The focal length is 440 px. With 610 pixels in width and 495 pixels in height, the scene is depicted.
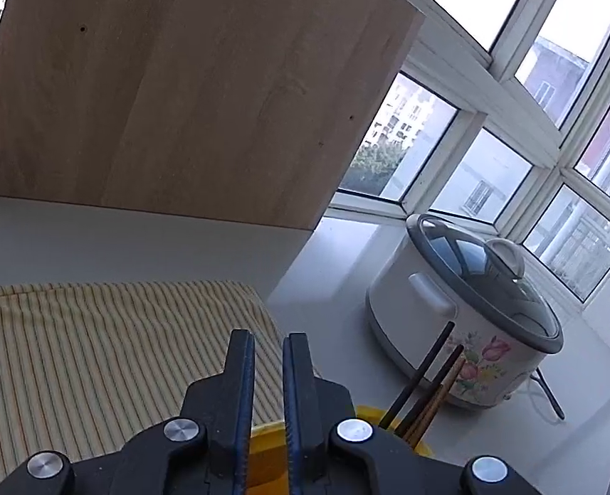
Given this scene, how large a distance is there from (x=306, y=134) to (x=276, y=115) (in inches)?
2.54

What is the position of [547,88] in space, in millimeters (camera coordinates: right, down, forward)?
(765, -481, 1151)

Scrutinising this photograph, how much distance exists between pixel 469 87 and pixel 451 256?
49.5 centimetres

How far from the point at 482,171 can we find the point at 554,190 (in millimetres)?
455

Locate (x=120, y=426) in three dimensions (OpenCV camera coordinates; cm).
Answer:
(-13.3, 13.4, 28.4)

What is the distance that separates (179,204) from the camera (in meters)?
0.565

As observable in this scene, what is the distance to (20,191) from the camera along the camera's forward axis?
1.367 feet

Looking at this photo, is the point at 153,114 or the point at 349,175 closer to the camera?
the point at 153,114

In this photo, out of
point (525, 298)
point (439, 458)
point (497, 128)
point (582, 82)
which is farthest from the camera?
point (582, 82)

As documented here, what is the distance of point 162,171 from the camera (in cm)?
51.9

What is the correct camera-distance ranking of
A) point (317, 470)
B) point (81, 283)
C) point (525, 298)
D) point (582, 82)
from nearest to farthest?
point (317, 470)
point (81, 283)
point (525, 298)
point (582, 82)

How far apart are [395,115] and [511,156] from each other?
0.685m

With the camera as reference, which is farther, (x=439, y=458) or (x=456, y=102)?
(x=456, y=102)

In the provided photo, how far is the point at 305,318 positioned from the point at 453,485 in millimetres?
465

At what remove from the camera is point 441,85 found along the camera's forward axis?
821mm

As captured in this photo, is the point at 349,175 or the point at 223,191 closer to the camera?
the point at 223,191

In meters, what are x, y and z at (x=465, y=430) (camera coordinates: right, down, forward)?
(0.210, 0.235, 0.504)

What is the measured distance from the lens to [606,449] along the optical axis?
654 mm

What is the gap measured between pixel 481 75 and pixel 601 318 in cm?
104.4

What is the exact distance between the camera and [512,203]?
60.90 inches

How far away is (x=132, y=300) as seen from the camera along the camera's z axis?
1.284 ft

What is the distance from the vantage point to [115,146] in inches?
18.16

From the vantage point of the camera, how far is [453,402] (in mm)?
500
